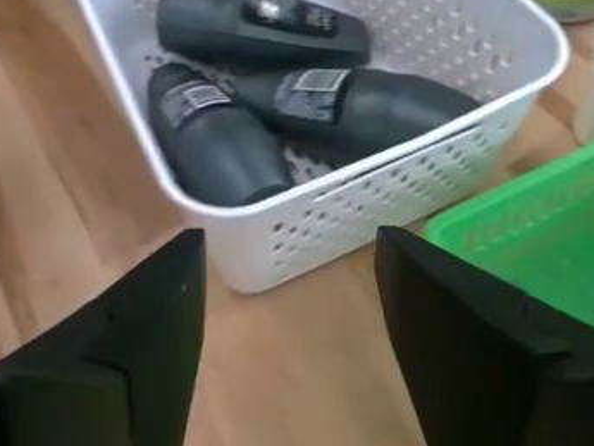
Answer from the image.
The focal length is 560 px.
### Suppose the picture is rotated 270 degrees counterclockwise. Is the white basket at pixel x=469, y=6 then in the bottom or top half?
bottom

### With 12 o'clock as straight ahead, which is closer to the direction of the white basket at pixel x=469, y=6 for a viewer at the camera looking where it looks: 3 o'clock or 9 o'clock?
3 o'clock

